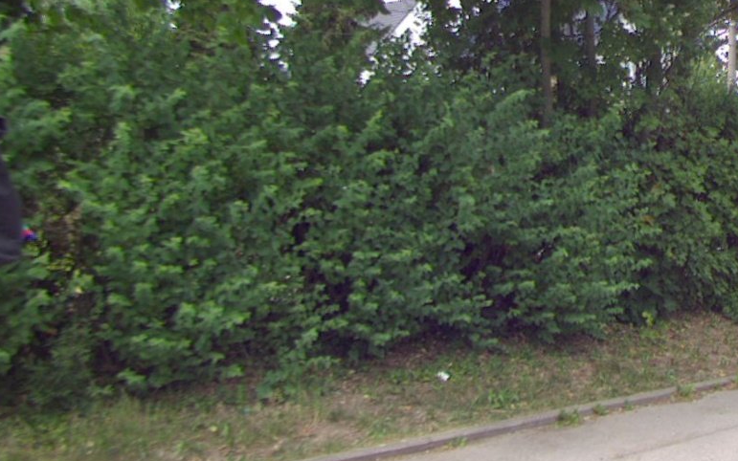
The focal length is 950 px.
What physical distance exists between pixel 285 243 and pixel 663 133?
336 cm

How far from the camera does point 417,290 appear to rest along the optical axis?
19.4 ft

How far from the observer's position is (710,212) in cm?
755

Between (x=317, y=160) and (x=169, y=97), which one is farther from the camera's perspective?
(x=317, y=160)

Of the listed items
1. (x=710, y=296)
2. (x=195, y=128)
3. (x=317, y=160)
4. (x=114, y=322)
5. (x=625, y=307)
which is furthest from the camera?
(x=710, y=296)

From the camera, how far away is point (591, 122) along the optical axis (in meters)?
6.41

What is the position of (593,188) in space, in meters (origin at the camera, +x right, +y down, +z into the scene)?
(1.51, -0.27, 6.29)

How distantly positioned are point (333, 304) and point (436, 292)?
736 mm

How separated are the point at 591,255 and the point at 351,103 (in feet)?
7.94

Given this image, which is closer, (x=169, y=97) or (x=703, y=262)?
(x=169, y=97)

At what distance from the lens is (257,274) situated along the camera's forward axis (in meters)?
5.65

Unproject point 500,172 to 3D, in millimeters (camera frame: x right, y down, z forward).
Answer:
(837, -358, 6074)

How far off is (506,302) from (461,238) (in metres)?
1.19

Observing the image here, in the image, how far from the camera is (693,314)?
7649 millimetres

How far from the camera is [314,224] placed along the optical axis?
18.9ft

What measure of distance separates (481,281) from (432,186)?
977 mm

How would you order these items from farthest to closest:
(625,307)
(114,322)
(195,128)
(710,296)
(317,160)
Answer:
(710,296) → (625,307) → (317,160) → (114,322) → (195,128)

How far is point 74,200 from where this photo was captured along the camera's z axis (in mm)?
5209

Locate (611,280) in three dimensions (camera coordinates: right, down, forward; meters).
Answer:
(1.72, 0.36, 6.67)

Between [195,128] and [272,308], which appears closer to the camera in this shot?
[195,128]

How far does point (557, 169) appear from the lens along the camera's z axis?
7.35m

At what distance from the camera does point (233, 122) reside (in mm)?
5585

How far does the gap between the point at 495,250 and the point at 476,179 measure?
34.6 inches
